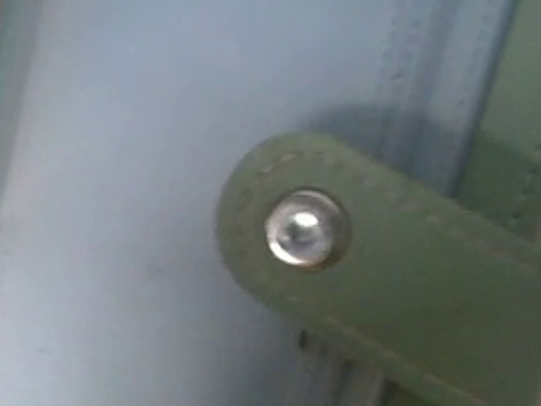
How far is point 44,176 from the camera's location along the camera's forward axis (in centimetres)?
11.5

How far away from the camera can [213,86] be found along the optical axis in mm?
106

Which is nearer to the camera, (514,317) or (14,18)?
(514,317)

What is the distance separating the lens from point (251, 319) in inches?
4.23

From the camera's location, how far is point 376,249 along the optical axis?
0.097 m

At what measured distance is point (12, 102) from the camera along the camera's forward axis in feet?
0.391

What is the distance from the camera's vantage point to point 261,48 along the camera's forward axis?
10.4 cm

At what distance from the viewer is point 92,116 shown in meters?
0.112

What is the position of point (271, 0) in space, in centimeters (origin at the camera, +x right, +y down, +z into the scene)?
(0.0, -2.6, 10.4)

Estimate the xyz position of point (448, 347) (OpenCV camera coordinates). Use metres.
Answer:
(0.021, 0.017, 0.095)

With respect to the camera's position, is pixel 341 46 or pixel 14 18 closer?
pixel 341 46

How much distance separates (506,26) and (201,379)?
0.204ft

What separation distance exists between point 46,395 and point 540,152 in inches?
3.06

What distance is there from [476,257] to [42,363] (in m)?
0.065

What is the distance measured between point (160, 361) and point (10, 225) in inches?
1.24

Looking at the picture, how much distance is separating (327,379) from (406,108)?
0.037m

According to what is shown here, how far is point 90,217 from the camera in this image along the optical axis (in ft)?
0.369

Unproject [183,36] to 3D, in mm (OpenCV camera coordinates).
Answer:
(-12, -23, 107)

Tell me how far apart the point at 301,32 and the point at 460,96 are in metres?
0.022

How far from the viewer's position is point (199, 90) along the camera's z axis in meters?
0.107
